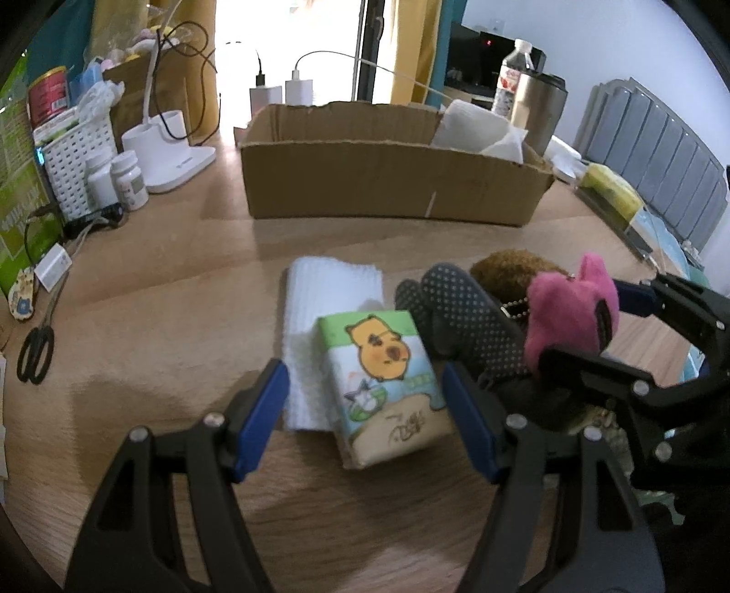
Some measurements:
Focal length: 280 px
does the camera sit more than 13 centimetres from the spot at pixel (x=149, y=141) Yes.
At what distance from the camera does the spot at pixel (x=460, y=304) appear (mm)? 124
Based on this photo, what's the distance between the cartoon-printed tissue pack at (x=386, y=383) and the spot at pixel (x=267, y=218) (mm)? 168
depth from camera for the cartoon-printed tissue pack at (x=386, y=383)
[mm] 103
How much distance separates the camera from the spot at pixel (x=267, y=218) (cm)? 21.1
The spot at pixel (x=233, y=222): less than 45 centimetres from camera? Yes.
